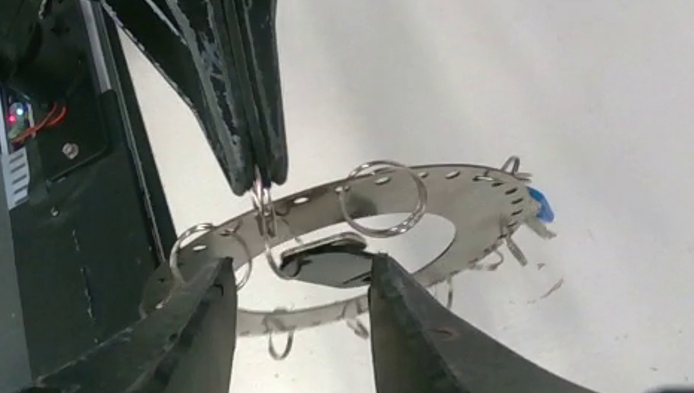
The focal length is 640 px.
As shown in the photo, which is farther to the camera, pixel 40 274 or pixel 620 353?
pixel 40 274

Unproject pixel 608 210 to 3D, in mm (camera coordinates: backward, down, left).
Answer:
(-418, 9, -165)

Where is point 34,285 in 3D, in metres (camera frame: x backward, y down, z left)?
(-0.529, 0.075, 0.265)

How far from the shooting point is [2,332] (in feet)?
1.722

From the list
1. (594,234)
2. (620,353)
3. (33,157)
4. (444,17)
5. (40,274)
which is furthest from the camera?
(33,157)

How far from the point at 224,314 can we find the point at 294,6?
460mm

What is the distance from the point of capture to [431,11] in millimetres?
503

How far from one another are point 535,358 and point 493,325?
0.031m

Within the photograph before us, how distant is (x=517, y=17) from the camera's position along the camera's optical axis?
480 millimetres

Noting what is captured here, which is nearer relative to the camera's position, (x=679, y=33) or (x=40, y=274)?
(x=679, y=33)

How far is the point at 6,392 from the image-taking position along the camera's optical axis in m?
0.505

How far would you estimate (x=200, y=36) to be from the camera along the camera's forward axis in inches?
5.64

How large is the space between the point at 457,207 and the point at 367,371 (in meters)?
0.259

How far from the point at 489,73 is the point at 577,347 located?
0.199 m

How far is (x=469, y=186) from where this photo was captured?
191mm

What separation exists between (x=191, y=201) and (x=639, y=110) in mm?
333

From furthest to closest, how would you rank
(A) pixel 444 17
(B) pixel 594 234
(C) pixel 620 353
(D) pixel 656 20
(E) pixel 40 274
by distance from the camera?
(E) pixel 40 274 > (A) pixel 444 17 > (D) pixel 656 20 > (B) pixel 594 234 > (C) pixel 620 353

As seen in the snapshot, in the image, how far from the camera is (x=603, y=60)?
1.477 ft

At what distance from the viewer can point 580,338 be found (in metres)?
0.398

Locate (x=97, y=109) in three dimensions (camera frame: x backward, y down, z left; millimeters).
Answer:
(-567, -79, 226)

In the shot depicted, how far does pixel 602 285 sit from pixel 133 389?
379 mm

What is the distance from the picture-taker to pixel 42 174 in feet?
1.850

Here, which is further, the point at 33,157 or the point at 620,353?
the point at 33,157
